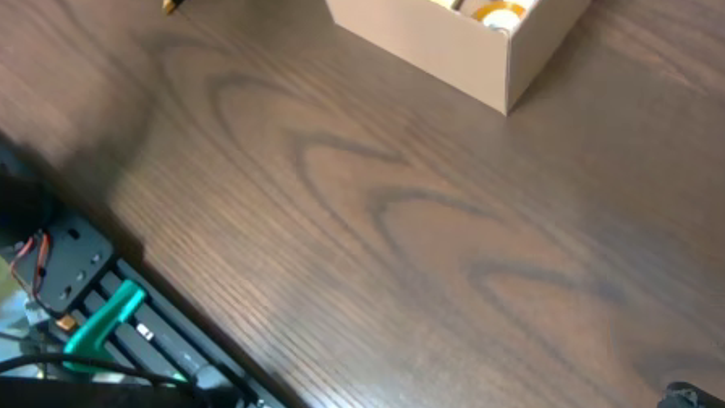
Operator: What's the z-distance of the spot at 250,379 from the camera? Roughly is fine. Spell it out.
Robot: Thirty-nine centimetres.
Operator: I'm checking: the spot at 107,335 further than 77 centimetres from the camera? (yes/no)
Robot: No.
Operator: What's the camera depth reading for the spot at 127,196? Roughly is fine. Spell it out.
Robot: Forty-nine centimetres.
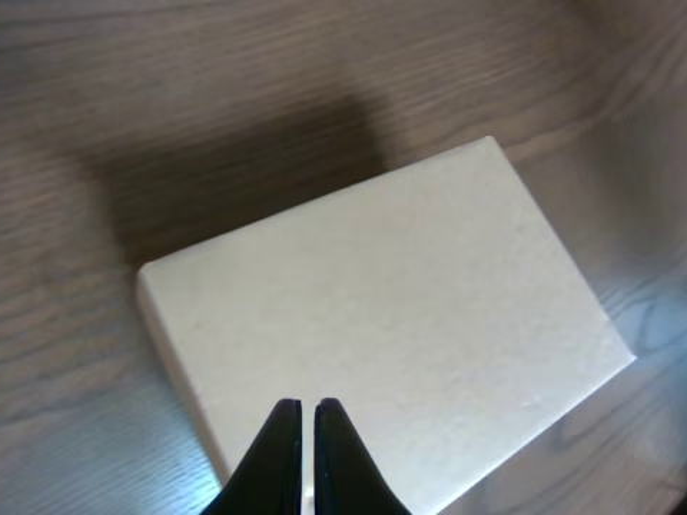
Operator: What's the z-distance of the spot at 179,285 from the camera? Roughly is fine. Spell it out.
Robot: Eighteen centimetres.
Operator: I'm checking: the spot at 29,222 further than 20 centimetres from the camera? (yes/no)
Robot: Yes.
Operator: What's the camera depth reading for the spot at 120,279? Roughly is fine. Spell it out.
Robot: Twenty-six centimetres.
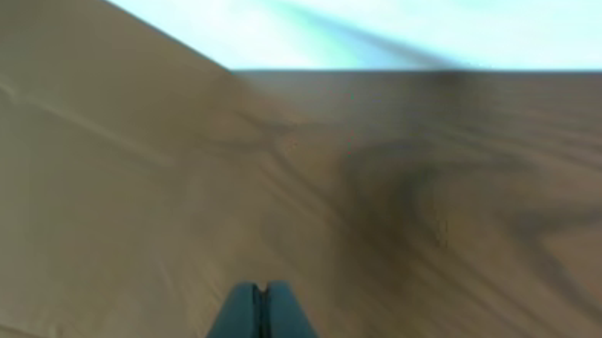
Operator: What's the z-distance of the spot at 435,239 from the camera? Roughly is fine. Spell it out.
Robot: Thirty-five centimetres.
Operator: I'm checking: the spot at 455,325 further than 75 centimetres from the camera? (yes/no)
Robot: No.
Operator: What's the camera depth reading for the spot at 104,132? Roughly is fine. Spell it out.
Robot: Eighty-seven centimetres.
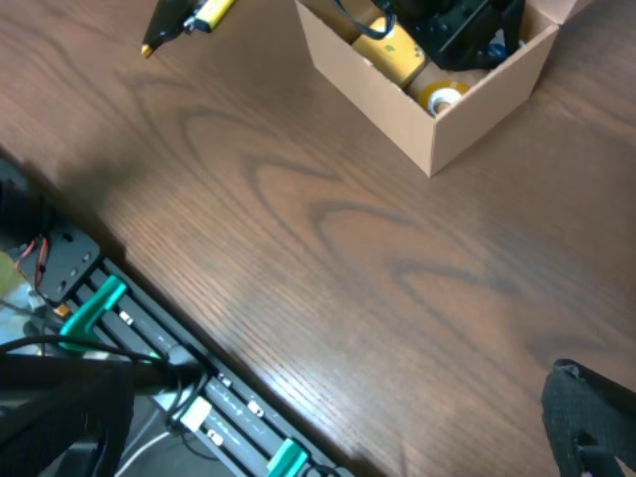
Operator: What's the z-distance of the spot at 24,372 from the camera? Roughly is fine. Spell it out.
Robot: Twenty-three centimetres.
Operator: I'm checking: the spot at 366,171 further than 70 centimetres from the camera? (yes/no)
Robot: No.
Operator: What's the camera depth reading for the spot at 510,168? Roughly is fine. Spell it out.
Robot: Forty-one centimetres.
